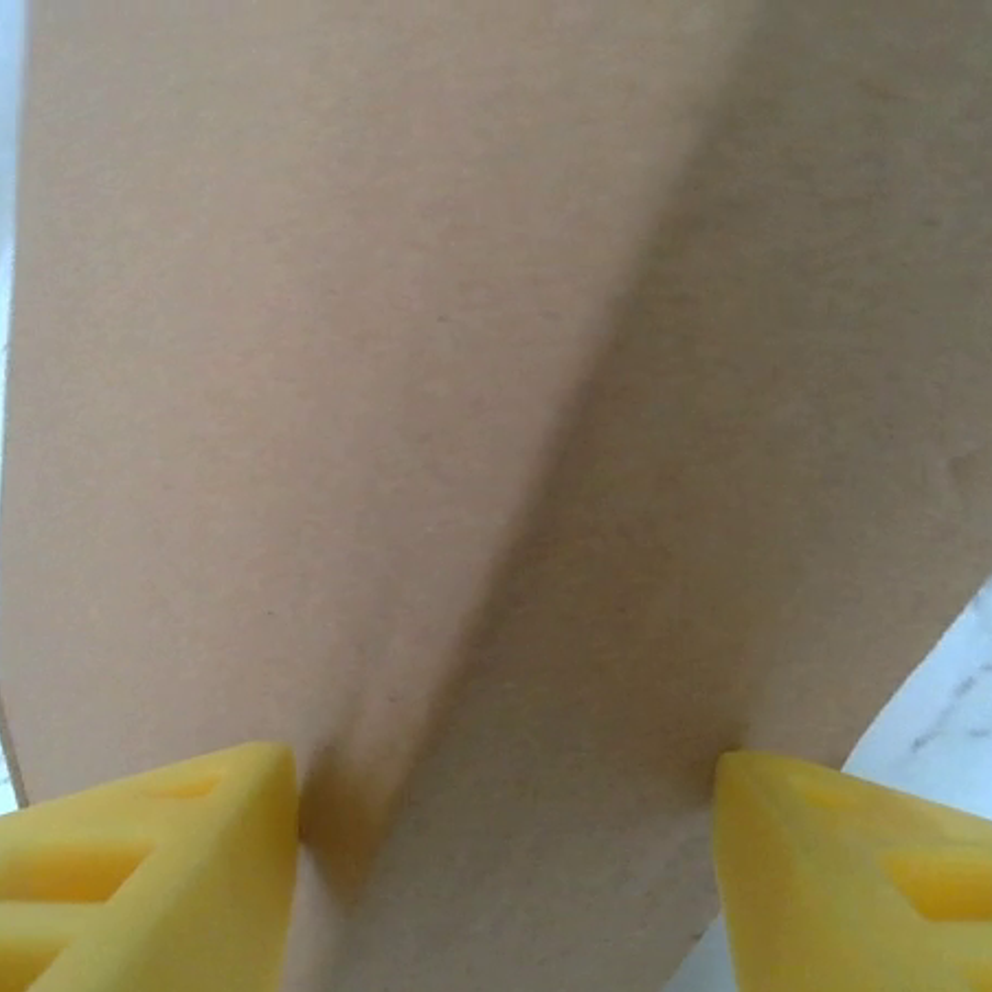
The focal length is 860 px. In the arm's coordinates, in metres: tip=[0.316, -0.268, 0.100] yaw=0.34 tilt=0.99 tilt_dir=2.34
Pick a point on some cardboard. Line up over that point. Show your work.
Cardboard: pixel (690, 330)
Spot straight below the gripper: (512, 790)
Offset right in the picture ≈ 0.035 m
Offset up in the picture ≈ 0.029 m
Picture right, in the arm's axes = (cos(yaw), sin(yaw)) = (cos(0.34), sin(0.34)) = (0.943, 0.333)
Picture up, in the arm's axes = (-sin(yaw), cos(yaw)) = (-0.333, 0.943)
Move = offset right * picture right + offset up * picture up = 0.035 * (0.943, 0.333) + 0.029 * (-0.333, 0.943) = (0.023, 0.039) m
Target = tip + move = (0.316, -0.268) + (0.023, 0.039) = (0.339, -0.229) m
Length of the move = sqrt(0.023^2 + 0.039^2) = 0.045 m
Lined up before the move (within 0.02 m)? 0.045 >= 0.02, so no
